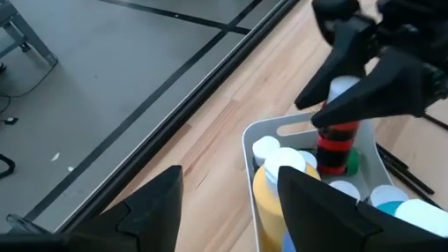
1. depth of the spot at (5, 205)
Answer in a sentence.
In camera coordinates, the spot at (5, 205) has a depth of 59.0 inches.
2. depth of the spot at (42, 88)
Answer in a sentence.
In camera coordinates, the spot at (42, 88) has a depth of 85.3 inches.
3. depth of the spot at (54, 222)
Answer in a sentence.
In camera coordinates, the spot at (54, 222) has a depth of 54.0 inches.
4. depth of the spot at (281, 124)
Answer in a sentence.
In camera coordinates, the spot at (281, 124) has a depth of 13.1 inches.
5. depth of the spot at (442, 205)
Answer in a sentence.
In camera coordinates, the spot at (442, 205) has a depth of 12.3 inches.
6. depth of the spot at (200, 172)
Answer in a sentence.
In camera coordinates, the spot at (200, 172) has a depth of 15.7 inches.
